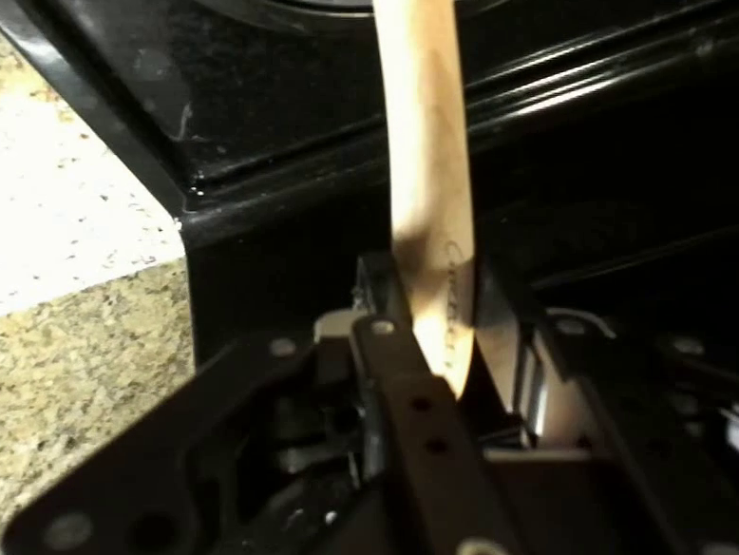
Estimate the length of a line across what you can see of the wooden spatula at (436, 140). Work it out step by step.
Real span ≈ 1.8 cm
Edge pixels: (389, 145), (466, 138)
Span in the image = sqrt((466 - 389)^2 + (145 - 138)^2) = 77 px
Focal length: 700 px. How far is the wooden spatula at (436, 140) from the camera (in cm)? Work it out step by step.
Depth = focal length * real span / span in the image = 700 * 1.8 / 77 = 16.4 cm
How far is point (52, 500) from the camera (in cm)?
8.6
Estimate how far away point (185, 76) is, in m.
0.291
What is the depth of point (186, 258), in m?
0.354
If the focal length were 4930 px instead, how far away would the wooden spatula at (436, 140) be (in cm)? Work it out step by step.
Depth = focal length * real span / span in the image = 4930 * 1.8 / 77 = 115.2 cm
